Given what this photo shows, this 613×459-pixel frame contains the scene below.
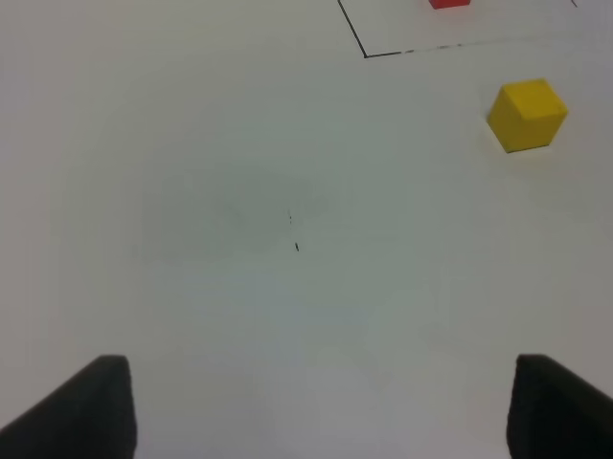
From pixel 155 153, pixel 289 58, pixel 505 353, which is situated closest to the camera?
pixel 505 353

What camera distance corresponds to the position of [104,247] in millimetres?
400

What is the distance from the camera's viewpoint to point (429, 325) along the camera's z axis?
380 mm

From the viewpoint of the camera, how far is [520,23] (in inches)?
22.61

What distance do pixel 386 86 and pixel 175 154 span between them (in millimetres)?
193

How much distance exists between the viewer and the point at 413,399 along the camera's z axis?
0.35 meters

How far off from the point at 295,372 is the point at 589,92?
0.37 m

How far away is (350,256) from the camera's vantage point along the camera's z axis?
0.41 m

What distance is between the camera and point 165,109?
0.48m

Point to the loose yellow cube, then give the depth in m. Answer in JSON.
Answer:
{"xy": [526, 116], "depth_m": 0.443}

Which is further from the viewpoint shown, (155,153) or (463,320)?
(155,153)

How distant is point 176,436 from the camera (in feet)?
1.09

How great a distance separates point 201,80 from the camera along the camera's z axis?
0.50 metres

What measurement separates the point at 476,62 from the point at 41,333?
42.3 centimetres

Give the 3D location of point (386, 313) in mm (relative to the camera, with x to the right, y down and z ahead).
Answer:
(49, 53, 383)

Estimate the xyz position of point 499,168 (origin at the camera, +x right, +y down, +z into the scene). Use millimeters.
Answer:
(149, -51, 463)

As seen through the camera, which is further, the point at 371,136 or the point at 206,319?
the point at 371,136

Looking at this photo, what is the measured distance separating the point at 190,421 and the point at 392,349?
0.426 ft
